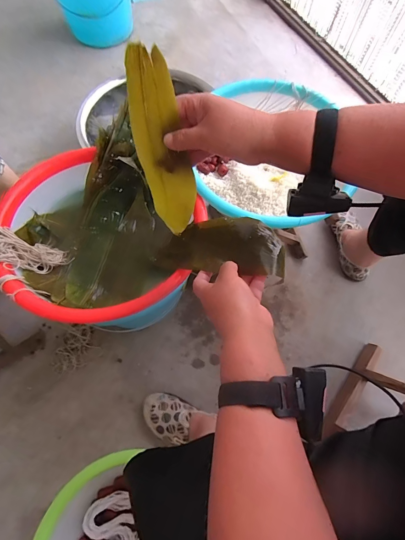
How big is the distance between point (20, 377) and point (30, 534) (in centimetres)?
34.0

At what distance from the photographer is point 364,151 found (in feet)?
0.98

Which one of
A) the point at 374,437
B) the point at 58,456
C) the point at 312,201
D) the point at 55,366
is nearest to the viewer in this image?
the point at 312,201

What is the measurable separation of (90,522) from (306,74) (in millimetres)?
1553

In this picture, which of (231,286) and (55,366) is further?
(55,366)

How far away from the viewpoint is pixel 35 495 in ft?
2.33

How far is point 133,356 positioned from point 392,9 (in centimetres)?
142.0

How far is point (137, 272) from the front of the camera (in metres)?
0.58

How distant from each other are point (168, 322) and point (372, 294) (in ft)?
1.86

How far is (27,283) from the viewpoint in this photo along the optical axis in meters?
0.51

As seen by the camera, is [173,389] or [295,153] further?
[173,389]

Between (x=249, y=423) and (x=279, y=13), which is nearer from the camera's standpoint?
(x=249, y=423)

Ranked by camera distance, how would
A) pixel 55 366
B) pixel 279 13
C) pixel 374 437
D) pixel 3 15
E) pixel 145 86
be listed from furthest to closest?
pixel 3 15, pixel 279 13, pixel 55 366, pixel 374 437, pixel 145 86

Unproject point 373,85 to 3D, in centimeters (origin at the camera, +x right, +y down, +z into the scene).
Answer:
(62.3, -67.3, 107.8)

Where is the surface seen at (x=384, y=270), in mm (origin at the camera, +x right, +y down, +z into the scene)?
(500, 1, 816)

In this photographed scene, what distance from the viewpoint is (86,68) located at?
1241mm

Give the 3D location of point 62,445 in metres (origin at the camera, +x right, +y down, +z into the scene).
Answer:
(-0.334, 0.421, 0.734)

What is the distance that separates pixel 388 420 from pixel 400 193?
1.047 ft

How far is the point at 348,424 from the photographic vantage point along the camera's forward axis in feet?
2.42

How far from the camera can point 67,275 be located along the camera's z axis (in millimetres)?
571

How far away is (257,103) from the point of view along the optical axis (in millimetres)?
677

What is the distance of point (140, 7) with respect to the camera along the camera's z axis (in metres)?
1.36

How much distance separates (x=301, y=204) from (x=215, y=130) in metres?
0.13
